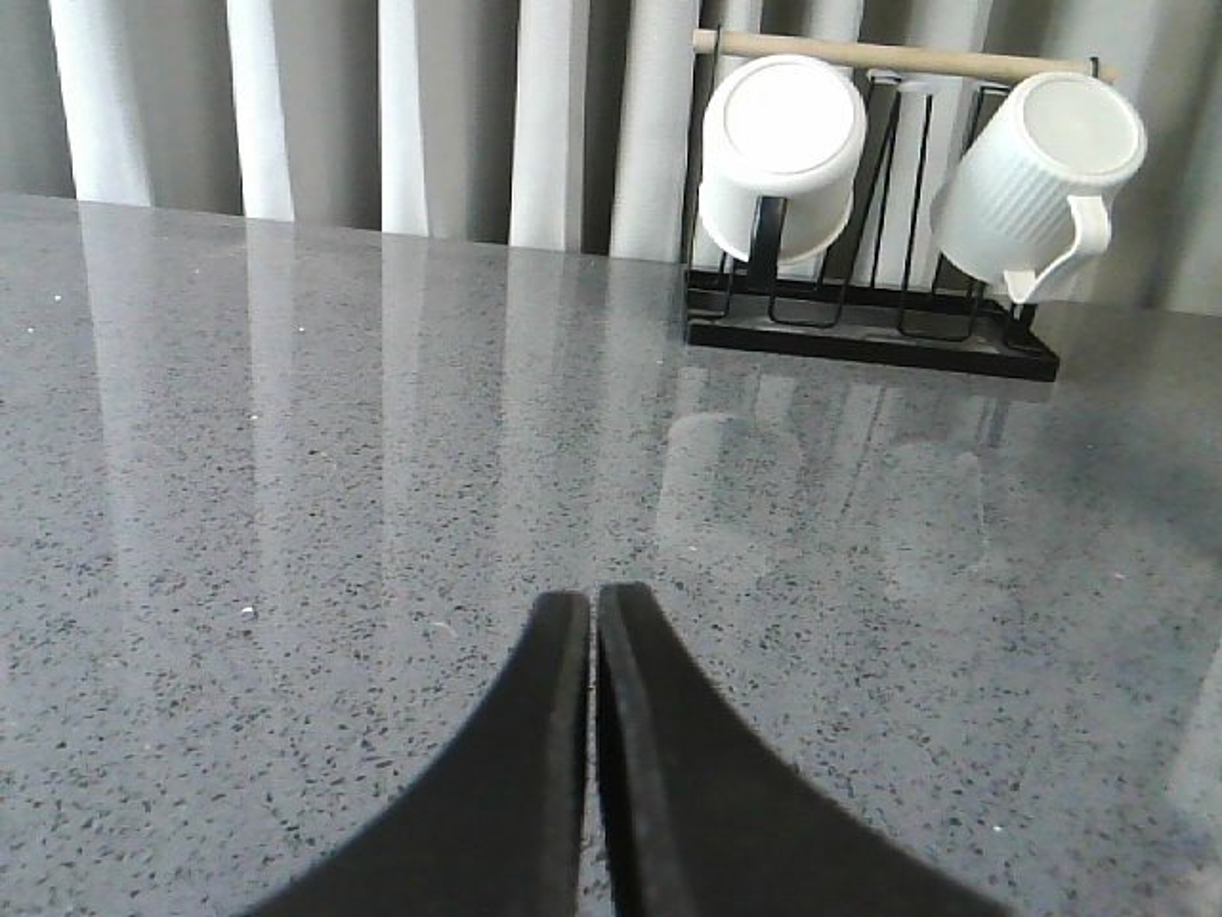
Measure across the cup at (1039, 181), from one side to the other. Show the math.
True size ≈ 8.8 cm
Opposite edges: (979, 138), (1110, 231)
Apparent size = sqrt((1110 - 979)^2 + (231 - 138)^2) = 161 px
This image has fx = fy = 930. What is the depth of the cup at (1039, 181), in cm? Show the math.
Depth = focal length * true size / apparent size = 930 * 8.8 / 161 = 50.8 cm
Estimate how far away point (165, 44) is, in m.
0.740
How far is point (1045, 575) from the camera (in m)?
0.358
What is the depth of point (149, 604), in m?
0.300
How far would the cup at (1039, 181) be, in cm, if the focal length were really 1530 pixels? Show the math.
Depth = focal length * true size / apparent size = 1530 * 8.8 / 161 = 83.6 cm
